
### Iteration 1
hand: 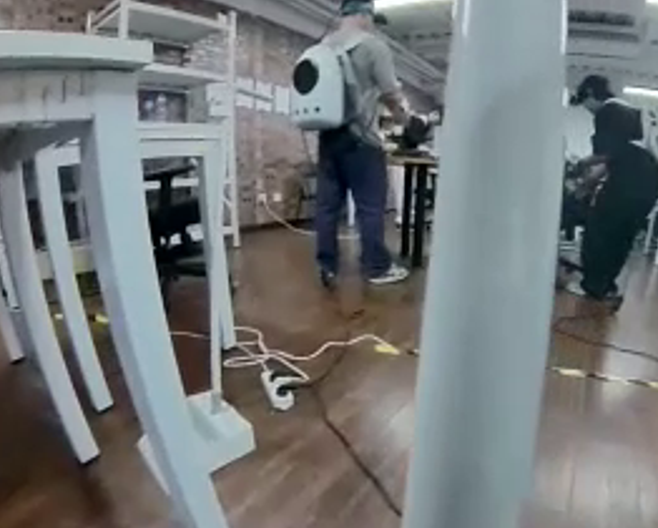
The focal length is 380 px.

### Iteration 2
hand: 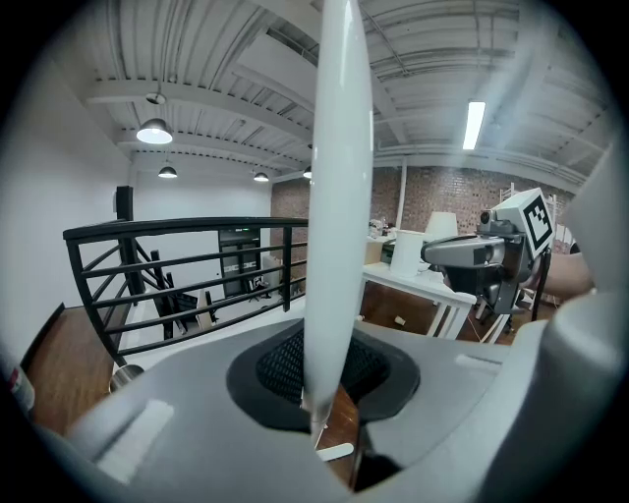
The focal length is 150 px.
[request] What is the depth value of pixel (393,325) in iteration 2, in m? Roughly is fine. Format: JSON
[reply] {"value_m": 1.3}
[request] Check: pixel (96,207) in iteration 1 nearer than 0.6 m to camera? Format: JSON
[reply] {"value": true}
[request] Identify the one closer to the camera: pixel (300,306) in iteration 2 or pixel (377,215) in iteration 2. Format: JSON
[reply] {"value": "pixel (300,306) in iteration 2"}
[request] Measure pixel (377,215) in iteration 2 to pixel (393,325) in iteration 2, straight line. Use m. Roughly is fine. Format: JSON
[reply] {"value_m": 2.8}
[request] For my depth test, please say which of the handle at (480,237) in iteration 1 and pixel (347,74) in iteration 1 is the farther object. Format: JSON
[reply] {"value": "pixel (347,74) in iteration 1"}
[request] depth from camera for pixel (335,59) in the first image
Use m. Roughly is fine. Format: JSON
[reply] {"value_m": 2.0}
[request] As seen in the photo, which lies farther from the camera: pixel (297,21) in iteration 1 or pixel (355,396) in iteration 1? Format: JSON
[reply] {"value": "pixel (297,21) in iteration 1"}
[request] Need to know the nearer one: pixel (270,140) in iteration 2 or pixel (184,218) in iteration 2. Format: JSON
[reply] {"value": "pixel (184,218) in iteration 2"}
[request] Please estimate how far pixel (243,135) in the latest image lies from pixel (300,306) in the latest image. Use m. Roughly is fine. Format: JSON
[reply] {"value_m": 4.1}
